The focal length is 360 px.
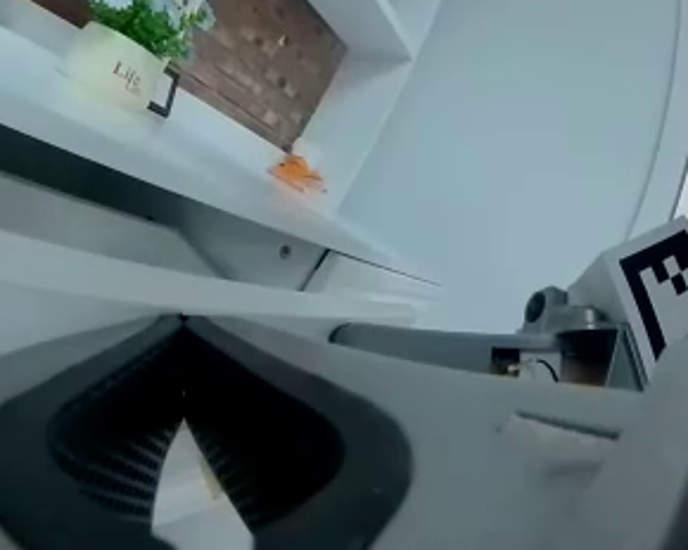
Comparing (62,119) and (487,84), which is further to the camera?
(487,84)

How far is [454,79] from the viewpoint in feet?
4.109

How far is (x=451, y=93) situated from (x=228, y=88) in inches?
31.96

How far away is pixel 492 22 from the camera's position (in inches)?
47.41

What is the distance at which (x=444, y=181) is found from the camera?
1.260 metres

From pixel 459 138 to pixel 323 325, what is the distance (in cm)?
123.0

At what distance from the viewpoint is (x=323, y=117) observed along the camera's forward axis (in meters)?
1.111

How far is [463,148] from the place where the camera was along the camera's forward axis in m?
1.243

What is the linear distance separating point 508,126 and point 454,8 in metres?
0.534

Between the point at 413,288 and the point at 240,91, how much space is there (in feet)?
2.374

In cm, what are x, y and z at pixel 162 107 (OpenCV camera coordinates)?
(-37.4, -35.1, 64.6)

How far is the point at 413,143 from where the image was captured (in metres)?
1.296

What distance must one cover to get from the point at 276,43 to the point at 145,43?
762 millimetres

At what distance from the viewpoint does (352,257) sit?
17.11 inches

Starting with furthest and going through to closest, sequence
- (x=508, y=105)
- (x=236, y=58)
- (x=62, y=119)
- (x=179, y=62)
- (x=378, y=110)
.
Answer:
(x=508, y=105), (x=378, y=110), (x=236, y=58), (x=179, y=62), (x=62, y=119)

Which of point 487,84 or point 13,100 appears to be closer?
point 13,100

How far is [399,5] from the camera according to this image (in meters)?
0.997

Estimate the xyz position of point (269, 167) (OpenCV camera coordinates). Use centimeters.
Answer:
(-22.0, -33.0, 109.0)

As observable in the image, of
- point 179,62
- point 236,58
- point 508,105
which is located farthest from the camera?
point 508,105

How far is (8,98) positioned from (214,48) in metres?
0.887

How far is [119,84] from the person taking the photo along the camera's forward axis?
0.988ft

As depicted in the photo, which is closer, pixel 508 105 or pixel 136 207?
pixel 136 207

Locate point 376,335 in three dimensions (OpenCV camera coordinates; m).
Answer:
(0.016, 0.030, 0.195)
